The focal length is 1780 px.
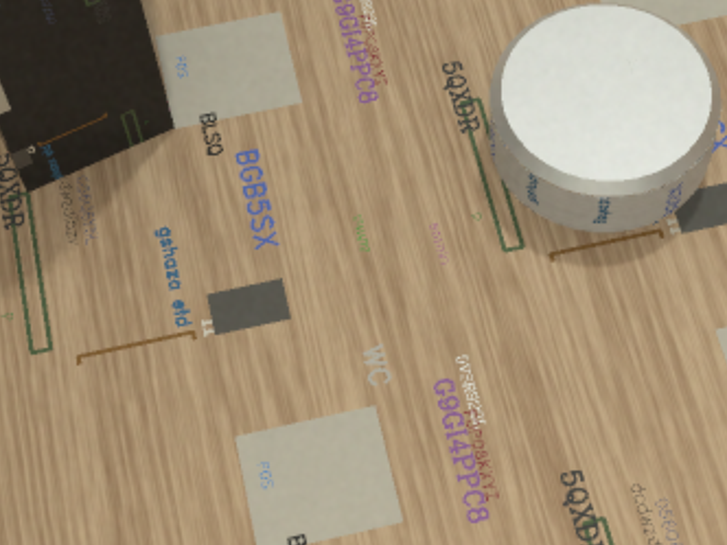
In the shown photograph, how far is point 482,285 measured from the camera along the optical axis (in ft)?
2.137

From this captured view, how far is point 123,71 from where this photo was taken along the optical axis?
25.36 inches

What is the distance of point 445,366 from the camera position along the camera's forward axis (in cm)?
63.7

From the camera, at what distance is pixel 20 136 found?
648 millimetres

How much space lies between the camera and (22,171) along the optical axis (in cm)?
66.6

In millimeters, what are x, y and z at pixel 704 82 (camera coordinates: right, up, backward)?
(125, 70, -646)

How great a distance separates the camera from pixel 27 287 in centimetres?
66.0

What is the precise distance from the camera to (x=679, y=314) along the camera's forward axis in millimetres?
642

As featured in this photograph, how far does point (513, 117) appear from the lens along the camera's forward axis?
64.3cm
